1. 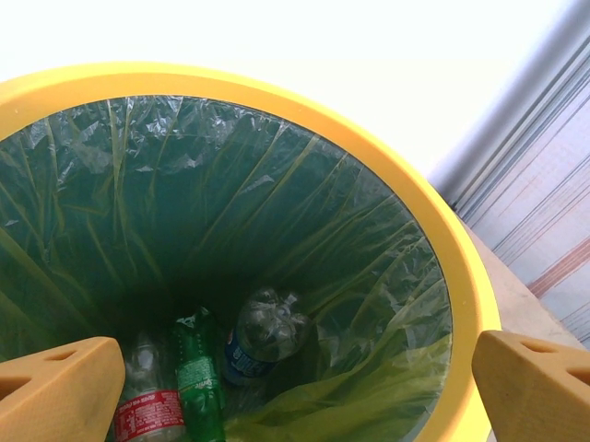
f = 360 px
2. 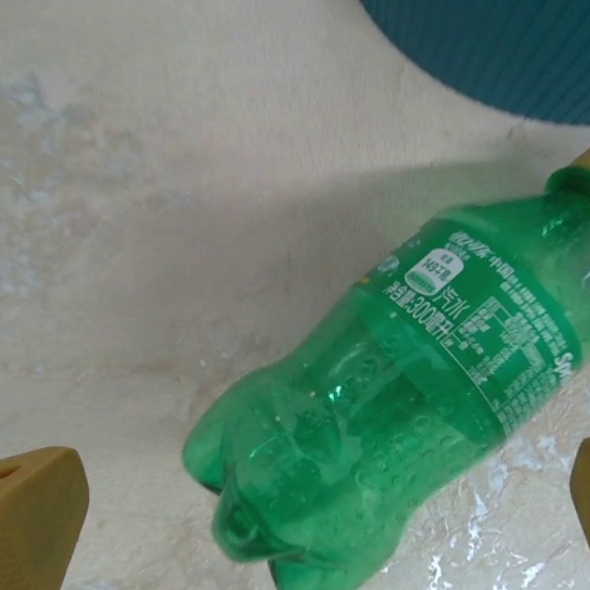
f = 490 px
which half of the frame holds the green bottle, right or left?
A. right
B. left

A

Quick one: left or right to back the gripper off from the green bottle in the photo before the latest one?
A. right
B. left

A

